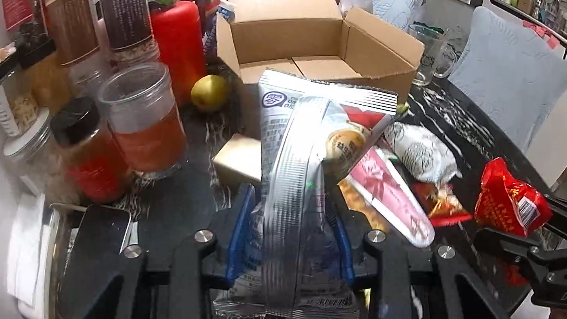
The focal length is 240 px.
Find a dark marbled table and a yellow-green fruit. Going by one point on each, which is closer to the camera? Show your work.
Dark marbled table: pixel (465, 113), depth ≈ 37.4 cm
Yellow-green fruit: pixel (209, 93), depth ≈ 31.3 cm
Depths: 31.3 < 37.4
Answer: yellow-green fruit
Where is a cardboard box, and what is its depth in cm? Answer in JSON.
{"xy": [320, 38], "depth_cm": 47.7}
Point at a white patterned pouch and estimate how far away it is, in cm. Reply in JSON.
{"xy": [422, 152], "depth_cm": 23.1}
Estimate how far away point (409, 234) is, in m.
0.164
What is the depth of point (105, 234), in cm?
17.5
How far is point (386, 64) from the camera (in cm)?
35.8
